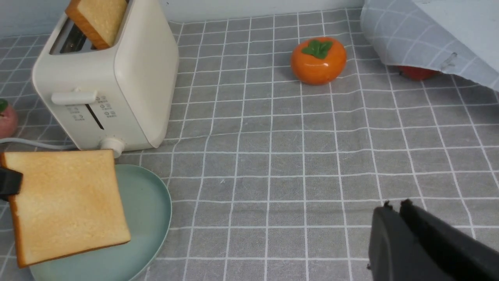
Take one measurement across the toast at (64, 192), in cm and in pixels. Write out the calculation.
Physical size ~ 11.3 cm
Opposite edges: (57, 152), (75, 254)
Apparent size = sqrt((75 - 57)**2 + (254 - 152)**2) = 104 px
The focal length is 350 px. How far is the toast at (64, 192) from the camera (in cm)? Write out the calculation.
Distance from the camera = focal length * physical size / apparent size = 350 * 11.3 / 104 = 38.0 cm
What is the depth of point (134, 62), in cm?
44.9
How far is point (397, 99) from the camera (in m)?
0.55
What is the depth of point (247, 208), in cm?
47.0
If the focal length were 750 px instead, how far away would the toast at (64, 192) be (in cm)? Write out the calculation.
Distance from the camera = focal length * physical size / apparent size = 750 * 11.3 / 104 = 81.5 cm
